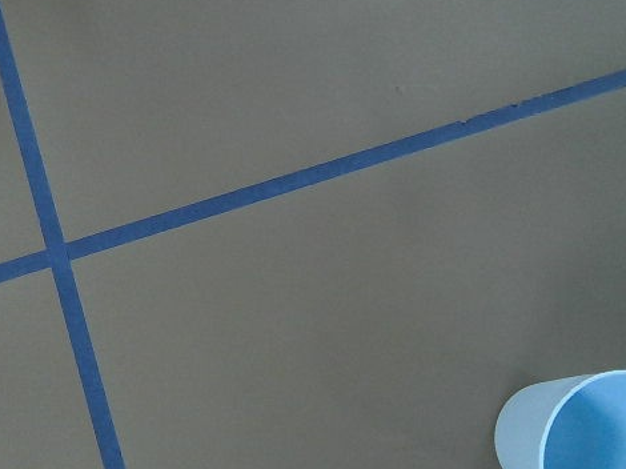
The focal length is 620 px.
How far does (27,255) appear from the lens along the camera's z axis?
0.326 metres

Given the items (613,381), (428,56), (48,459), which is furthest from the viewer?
(428,56)

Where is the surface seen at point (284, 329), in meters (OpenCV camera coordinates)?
(-0.015, 0.050, 0.326)

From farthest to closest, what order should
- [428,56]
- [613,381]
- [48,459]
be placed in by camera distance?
[428,56] → [48,459] → [613,381]

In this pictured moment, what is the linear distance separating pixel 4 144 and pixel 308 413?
0.218 metres

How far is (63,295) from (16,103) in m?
0.110

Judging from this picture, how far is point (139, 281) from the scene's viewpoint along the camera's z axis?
32.7 centimetres

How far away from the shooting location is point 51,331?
32.0 centimetres

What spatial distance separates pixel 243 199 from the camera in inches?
13.27

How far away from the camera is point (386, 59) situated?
355 mm

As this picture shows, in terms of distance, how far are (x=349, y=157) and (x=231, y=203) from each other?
70mm

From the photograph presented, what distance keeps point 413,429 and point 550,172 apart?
16.0cm

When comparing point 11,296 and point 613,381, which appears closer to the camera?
point 613,381

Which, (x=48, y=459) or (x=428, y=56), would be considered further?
(x=428, y=56)

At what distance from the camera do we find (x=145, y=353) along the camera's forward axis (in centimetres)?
32.0

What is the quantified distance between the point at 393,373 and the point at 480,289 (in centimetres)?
6.5

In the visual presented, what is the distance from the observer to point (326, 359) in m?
0.324

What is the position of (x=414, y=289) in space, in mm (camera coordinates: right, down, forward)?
(55, 30, 332)

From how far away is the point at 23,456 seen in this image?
1.011ft

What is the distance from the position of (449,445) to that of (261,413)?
9.8cm

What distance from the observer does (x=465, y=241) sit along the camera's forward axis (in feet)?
1.110

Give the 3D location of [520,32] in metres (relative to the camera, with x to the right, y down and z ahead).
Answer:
(0.120, -0.117, 0.362)
